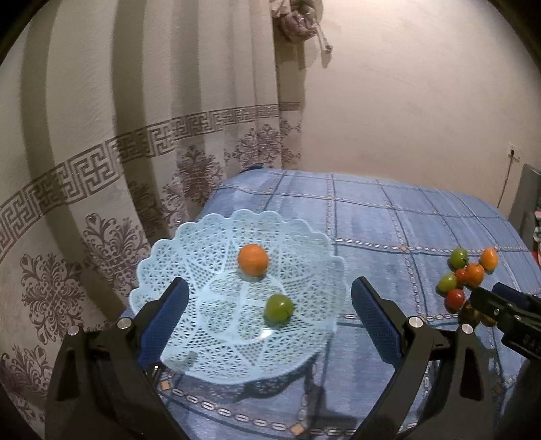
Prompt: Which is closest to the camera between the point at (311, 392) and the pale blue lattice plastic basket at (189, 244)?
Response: The point at (311, 392).

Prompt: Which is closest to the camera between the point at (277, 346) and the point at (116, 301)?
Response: The point at (277, 346).

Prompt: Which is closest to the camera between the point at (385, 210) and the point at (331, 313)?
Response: The point at (331, 313).

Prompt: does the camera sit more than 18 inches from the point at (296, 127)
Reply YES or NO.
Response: YES.

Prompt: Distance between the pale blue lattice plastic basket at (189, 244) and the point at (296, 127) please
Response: 38.4 inches.

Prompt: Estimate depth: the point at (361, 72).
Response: 30.9 inches.

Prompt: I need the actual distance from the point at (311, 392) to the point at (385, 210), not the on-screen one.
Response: 13.6 inches.

